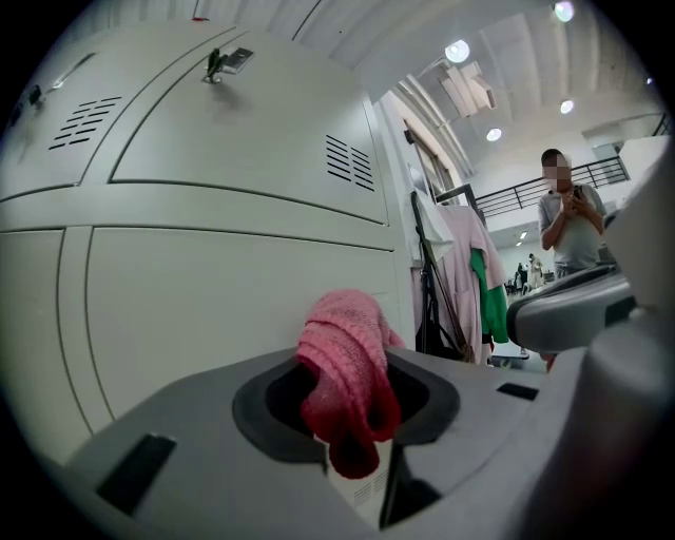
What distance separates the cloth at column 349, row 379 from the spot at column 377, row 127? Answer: 35.3 centimetres
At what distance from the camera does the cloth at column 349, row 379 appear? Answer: 6.5 centimetres
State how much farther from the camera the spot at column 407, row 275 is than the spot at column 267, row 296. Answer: 9.7 centimetres
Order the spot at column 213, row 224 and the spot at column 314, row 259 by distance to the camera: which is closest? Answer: the spot at column 213, row 224
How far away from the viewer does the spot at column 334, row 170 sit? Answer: 15.1 centimetres
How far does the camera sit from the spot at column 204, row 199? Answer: 8.1 centimetres
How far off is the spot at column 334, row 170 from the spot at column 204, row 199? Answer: 12.3 centimetres
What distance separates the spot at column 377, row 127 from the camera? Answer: 22.9 centimetres
